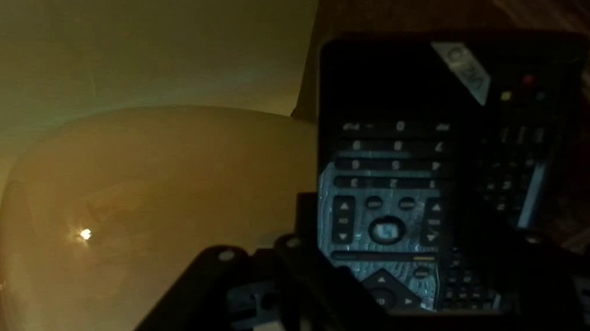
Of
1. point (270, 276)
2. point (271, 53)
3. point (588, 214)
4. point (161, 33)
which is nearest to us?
point (270, 276)

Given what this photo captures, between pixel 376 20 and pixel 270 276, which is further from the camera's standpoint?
pixel 376 20

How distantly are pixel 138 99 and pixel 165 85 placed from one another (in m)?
0.040

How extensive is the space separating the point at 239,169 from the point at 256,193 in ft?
0.067

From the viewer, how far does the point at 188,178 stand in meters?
0.283

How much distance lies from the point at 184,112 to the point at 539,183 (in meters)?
0.234

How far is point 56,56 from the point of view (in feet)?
1.578

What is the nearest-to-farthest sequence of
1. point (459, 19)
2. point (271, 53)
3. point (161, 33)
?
point (459, 19) → point (161, 33) → point (271, 53)

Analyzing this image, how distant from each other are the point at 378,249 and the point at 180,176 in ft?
0.543

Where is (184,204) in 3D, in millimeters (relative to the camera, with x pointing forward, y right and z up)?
(277, -70, -25)

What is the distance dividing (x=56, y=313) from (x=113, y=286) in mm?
32

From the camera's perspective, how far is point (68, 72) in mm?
502

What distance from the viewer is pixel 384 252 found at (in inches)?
6.20

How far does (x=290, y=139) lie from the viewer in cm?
31.7

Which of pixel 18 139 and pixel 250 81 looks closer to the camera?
pixel 18 139

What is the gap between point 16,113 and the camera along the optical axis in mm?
514

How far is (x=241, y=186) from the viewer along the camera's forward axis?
0.289m

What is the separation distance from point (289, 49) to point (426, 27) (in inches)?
16.21

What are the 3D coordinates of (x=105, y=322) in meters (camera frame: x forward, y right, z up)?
(0.256, -0.110, -0.092)

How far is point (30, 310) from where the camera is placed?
25.0 cm

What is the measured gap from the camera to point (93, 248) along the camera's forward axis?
260 millimetres

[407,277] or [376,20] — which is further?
[376,20]

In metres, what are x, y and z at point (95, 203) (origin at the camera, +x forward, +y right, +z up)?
(0.267, -0.121, -0.023)
